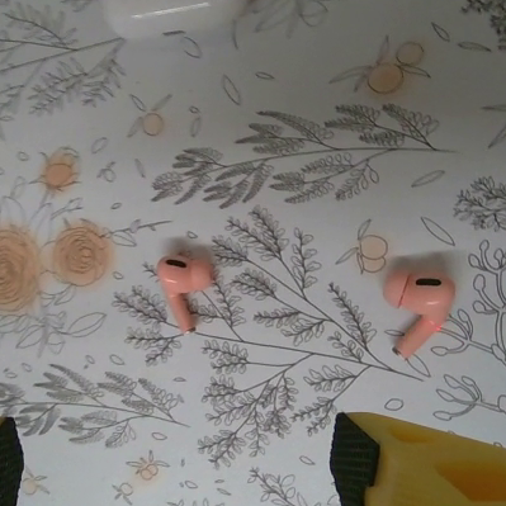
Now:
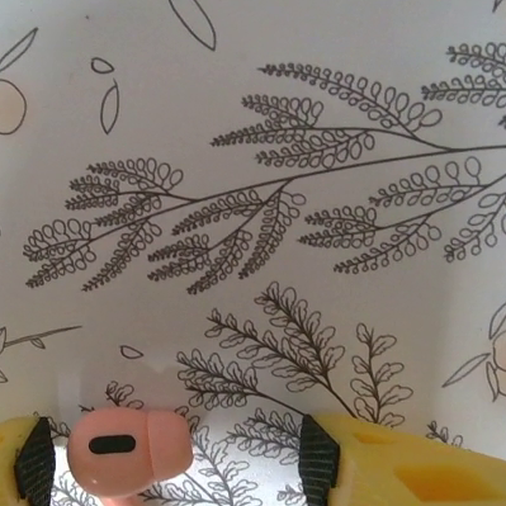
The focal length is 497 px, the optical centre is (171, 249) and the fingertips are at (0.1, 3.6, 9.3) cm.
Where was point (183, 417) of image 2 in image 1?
[211, 267]
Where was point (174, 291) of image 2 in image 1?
[213, 206]
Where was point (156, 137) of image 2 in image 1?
[213, 139]
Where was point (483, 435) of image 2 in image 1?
[356, 291]
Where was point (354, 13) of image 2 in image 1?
[296, 91]
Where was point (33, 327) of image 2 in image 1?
[151, 220]
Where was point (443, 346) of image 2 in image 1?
[335, 242]
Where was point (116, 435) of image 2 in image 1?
[178, 260]
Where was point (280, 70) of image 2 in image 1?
[265, 113]
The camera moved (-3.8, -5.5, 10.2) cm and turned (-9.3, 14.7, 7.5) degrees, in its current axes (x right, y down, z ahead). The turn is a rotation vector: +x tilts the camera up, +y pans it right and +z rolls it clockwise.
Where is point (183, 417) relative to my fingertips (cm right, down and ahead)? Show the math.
Match in image 1: (211, 267)
Lens distortion: small
Corrected for the turn = (211, 267) rotated by (9.3, -14.7, -7.5) degrees = (79, 189)
Disparity in y = 189 - 417 = -228 px
Pixels from centre = 189 - 249 = -60 px
Depth = (focal length * move down - pixels from centre * move ahead) / disparity = (497 * (-5.5) - (-60) * 10.2) / (-228) = (-2733.5 - (-612)) / (-228) = -2121.5 / (-228) = 9.3 cm
Right of the camera = (x - centre x) * depth / focal length = (183 - 171) * 9.3 / 497 = 0.2 cm
Down from the camera = (y - centre y) * depth / focal length = (417 - 249) * 9.3 / 497 = 3.1 cm
Offset = (right, down, depth) - fingertips = (0.2, 3.1, 9.3) - (0.1, 3.6, 9.3) = (0.1, -0.5, 0.0) cm
Between the fingers? yes
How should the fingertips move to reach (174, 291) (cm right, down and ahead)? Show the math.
Match in image 1: (213, 206)
Lens distortion: small
Corrected for the turn = (213, 206) rotated by (9.3, -14.7, -7.5) degrees = (72, 125)
Disparity in y = 125 - 291 = -166 px
Pixels from centre = 125 - 249 = -124 px
Depth = (focal length * move down - pixels from centre * move ahead) / disparity = (497 * (-5.5) - (-124) * 10.2) / (-166) = (-2733.5 - (-1264.8)) / (-166) = -1468.7 / (-166) = 8.8 cm
Right of the camera = (x - centre x) * depth / focal length = (174 - 171) * 8.8 / 497 = 0.1 cm
Down from the camera = (y - centre y) * depth / focal length = (291 - 249) * 8.8 / 497 = 0.7 cm
Offset = (right, down, depth) - fingertips = (0.1, 0.7, 8.8) - (0.1, 3.6, 9.3) = (0.0, -2.9, -0.5) cm
Between the fingers? no
